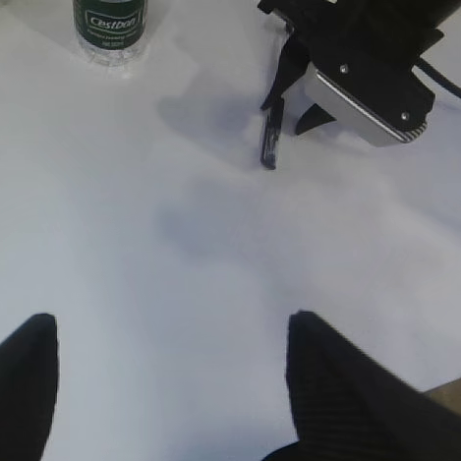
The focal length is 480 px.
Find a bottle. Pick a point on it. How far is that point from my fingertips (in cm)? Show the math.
Where the fingertips would meet: pixel (173, 346), depth ≈ 12.0 cm
Bottle: pixel (110, 25), depth ≈ 37.1 cm
Ahead = object depth - fingertip depth = 37.1 - 12.0 = 25.1 cm
Right of the fingertips ≈ -4.3 cm
Down from the fingertips ≈ -18.0 cm
Straight-line distance = sqrt(ahead^2 + right^2 + down^2) = sqrt(25.1^2 + (-4.3)^2 + (-18.0)^2) = 31.2 cm
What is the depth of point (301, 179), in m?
0.41
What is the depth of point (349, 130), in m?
0.43
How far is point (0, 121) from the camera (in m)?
0.40
